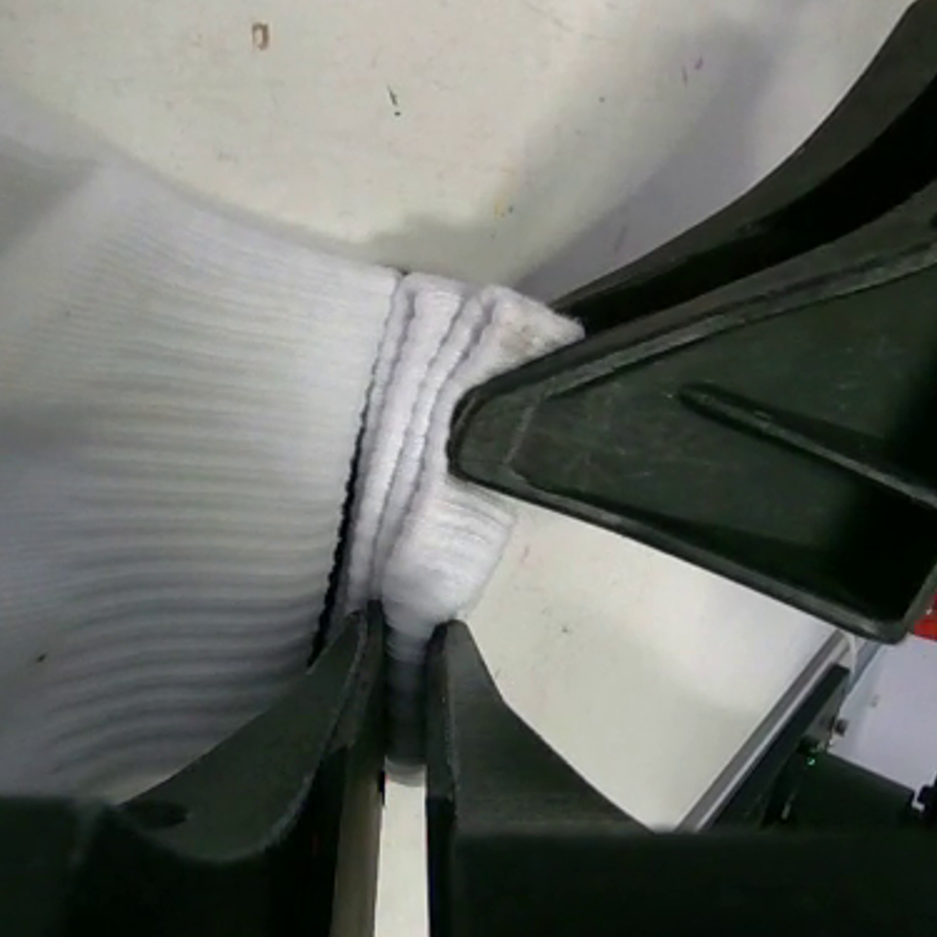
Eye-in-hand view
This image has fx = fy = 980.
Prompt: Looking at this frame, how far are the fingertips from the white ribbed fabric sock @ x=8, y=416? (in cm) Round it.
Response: 7

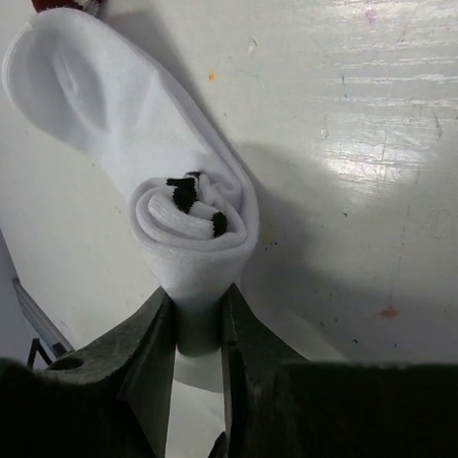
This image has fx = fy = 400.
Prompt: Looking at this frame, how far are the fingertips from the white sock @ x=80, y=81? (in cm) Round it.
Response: 10

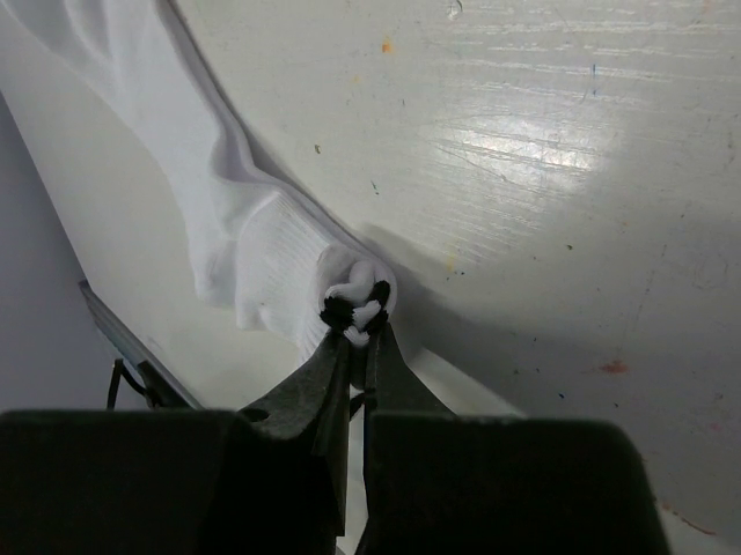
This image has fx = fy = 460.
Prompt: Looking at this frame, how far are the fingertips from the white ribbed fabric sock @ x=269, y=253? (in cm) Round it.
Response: 5

